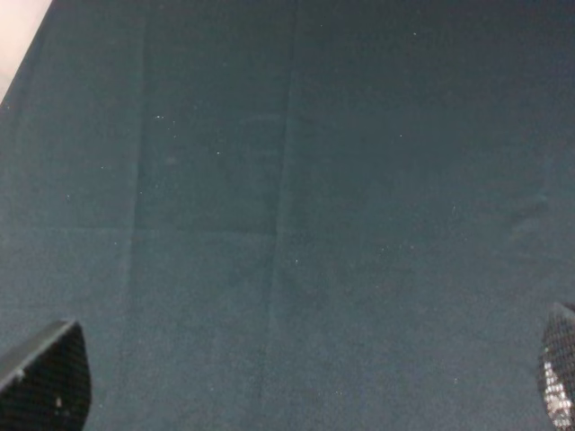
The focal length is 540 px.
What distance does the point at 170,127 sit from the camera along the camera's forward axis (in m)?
0.43

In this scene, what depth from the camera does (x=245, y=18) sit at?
19.65 inches

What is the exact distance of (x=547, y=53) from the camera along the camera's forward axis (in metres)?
0.49

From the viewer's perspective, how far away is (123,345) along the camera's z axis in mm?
340

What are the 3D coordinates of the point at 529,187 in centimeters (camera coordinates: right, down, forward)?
(18.3, -1.9, 41.5)

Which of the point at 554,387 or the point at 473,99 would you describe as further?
the point at 473,99

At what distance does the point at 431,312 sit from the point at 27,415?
0.31 m

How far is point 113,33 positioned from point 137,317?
266 mm

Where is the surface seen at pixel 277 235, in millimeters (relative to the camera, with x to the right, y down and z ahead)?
(-7, 16, 384)

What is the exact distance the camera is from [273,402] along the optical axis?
0.33m

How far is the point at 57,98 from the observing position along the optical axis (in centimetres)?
44.2

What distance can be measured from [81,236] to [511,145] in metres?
0.33

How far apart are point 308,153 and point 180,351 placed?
0.18 metres

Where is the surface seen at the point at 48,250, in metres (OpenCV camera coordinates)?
(-0.161, 0.026, 0.372)

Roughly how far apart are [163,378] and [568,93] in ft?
1.29

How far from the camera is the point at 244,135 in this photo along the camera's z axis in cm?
43.0

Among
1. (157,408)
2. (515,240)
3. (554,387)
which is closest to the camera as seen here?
(554,387)

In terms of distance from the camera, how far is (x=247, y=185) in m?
0.41

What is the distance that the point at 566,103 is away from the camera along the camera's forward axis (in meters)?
0.46

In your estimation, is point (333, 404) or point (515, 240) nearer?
point (333, 404)

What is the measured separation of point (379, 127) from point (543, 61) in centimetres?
17.0

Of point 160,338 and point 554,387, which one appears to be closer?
point 554,387

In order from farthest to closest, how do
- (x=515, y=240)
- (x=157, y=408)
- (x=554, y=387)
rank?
(x=515, y=240) → (x=157, y=408) → (x=554, y=387)
